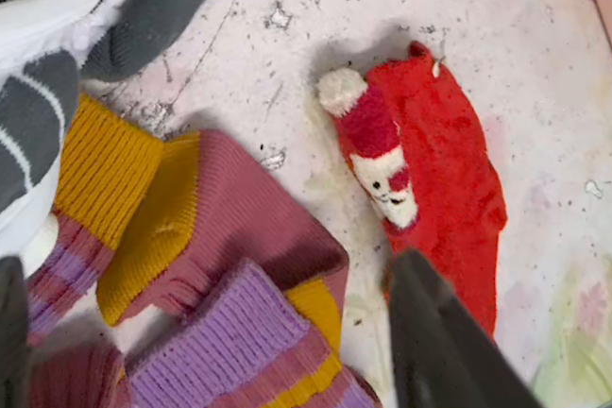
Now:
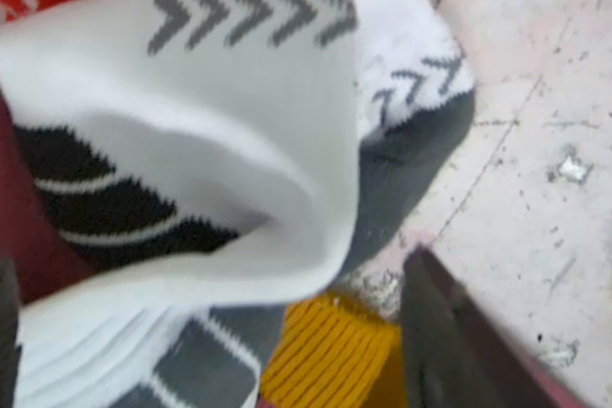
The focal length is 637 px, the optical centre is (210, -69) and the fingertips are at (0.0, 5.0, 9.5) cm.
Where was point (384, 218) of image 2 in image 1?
[160, 28]
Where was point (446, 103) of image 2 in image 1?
out of view
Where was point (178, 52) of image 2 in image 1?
out of view
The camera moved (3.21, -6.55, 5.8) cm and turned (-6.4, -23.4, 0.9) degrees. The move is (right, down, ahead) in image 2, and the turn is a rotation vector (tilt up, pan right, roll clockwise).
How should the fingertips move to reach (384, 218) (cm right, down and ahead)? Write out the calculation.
Same point in image 1: (160, 28)
Lens distortion: small
Corrected for the turn = (160, 28) rotated by (6.4, 23.4, -0.9) degrees = (429, -43)
Disparity in y = -43 - 218 = -261 px
Pixels from centre = -43 - (-69) = 26 px
Depth = (focal length · move down - pixels from centre · move ahead) / disparity = (637 · (-6.55) - 26 · 5.8) / (-261) = (-4172.35 - 150.8) / (-261) = -4323.15 / (-261) = 16.6 cm
Right of the camera ≈ 4.6 cm
Down from the camera ≈ 7.0 cm
From the fingertips = (right, down, depth) - fingertips = (4.6, 7.0, 16.6) - (0.0, 5.0, 9.5) = (4.6, 2.0, 7.1) cm
Between the fingers? no
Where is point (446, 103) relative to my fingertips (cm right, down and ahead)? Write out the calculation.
Same point in image 1: out of view, so can't triangulate
Estimated depth ≈ 16.9 cm
Right of the camera ≈ 6.3 cm
Down from the camera ≈ 4.3 cm
From the fingertips = (right, down, depth) - fingertips = (6.3, 4.3, 16.9) - (0.0, 5.0, 9.5) = (6.3, -0.7, 7.4) cm
Between the fingers? no
